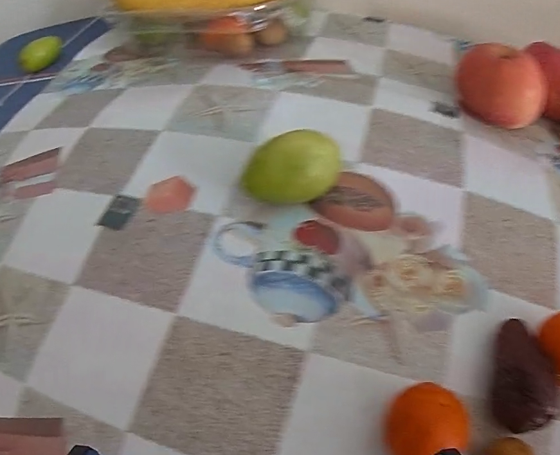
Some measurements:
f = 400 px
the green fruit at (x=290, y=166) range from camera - 20.2 cm
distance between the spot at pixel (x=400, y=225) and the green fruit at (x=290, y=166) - 7.0 cm
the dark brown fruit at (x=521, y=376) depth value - 13.9 cm
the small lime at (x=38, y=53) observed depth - 36.7 cm
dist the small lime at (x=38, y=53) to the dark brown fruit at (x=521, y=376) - 51.8 cm
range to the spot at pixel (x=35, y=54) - 36.5 cm
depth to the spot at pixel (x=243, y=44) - 32.5 cm
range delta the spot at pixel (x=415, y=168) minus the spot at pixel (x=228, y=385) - 7.7 cm
